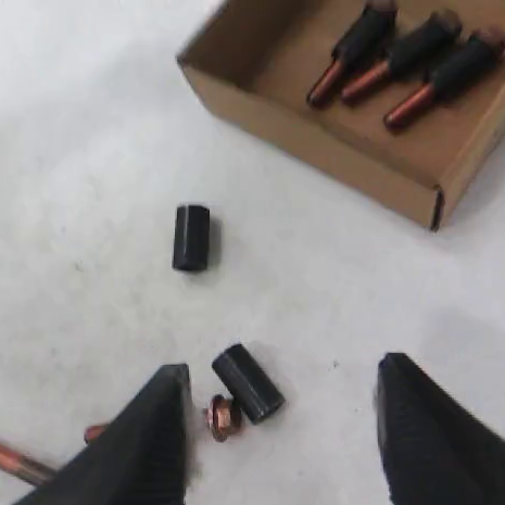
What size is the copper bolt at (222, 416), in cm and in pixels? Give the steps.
Actual size ≈ 1.8 cm
Edges: (212, 400), (233, 434)
Apparent size = sqrt((233 - 212)^2 + (434 - 400)^2) = 40 px
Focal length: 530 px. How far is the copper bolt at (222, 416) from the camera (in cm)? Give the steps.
Depth = focal length * actual size / apparent size = 530 * 1.8 / 40 = 23.9 cm
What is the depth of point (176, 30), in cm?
37.4
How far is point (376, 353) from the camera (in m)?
0.25
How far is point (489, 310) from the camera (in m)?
0.25
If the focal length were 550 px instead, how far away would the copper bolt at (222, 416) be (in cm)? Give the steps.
Depth = focal length * actual size / apparent size = 550 * 1.8 / 40 = 24.8 cm
